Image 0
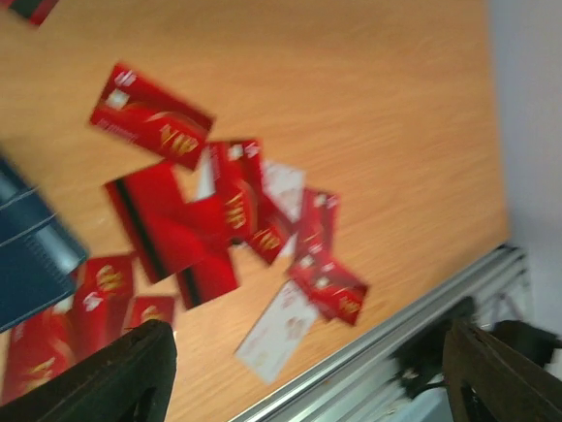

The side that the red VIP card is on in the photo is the left.
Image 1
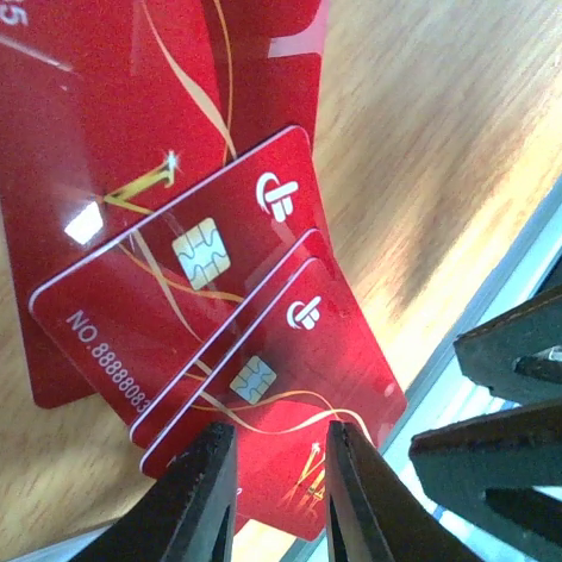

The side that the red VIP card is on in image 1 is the left.
